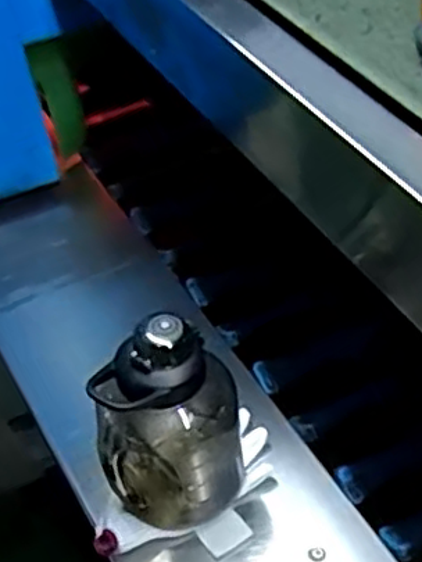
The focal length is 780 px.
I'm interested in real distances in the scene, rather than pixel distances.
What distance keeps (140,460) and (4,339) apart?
0.959ft

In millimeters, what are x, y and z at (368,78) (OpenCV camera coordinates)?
(113, -140, 579)

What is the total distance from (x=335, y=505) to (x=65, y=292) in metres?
0.468

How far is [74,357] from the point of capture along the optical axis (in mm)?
983

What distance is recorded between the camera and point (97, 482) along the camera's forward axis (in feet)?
2.726

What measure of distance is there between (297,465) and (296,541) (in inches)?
3.46

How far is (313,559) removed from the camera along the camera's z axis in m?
0.734

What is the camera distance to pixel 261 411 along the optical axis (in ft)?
2.844

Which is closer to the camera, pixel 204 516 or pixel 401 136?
pixel 401 136

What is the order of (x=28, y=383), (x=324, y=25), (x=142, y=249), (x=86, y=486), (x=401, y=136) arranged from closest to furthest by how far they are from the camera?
(x=401, y=136), (x=324, y=25), (x=86, y=486), (x=28, y=383), (x=142, y=249)

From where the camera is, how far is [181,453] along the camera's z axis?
71.3cm

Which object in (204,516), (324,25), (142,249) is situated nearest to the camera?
(324,25)

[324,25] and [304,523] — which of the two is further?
[304,523]

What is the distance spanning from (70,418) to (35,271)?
23.0cm

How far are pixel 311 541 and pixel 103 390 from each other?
0.260m

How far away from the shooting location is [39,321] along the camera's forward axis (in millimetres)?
1022

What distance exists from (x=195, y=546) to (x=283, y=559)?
0.296 ft

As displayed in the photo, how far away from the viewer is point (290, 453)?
2.687 feet

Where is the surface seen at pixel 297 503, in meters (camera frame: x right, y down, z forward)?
(0.087, 0.228, 0.782)

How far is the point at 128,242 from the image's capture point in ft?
3.831

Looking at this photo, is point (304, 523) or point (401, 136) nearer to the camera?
point (401, 136)

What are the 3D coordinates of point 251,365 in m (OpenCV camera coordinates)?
(0.052, 0.109, 1.002)

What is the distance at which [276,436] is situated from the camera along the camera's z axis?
2.735 feet
